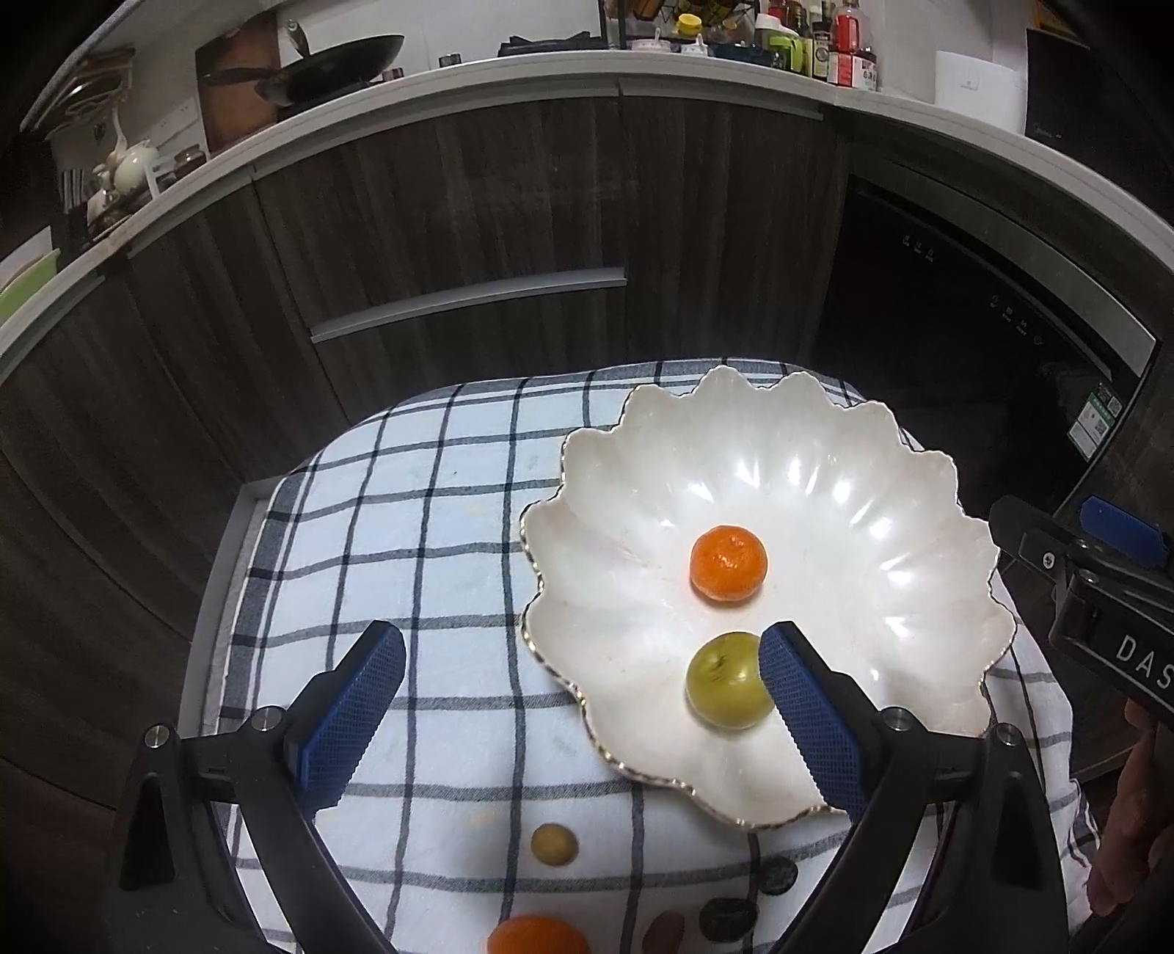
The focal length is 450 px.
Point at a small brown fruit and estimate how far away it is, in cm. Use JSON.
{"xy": [555, 845], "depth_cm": 16.7}
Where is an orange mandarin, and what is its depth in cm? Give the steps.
Pixel: (728, 563)
Edges: (723, 606), (733, 525)
Span in pixels = sqrt((733 - 723)**2 + (606 - 525)**2) = 82 px
Real span ~ 4.6 cm
Distance from the camera = focal length * real span / span in pixels = 450 * 4.6 / 82 = 25.2 cm
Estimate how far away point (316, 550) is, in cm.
29.8
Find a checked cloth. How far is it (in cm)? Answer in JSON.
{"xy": [426, 529], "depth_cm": 30.9}
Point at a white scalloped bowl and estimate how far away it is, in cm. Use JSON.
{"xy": [881, 485], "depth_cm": 26.4}
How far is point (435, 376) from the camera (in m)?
0.821
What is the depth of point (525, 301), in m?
0.732
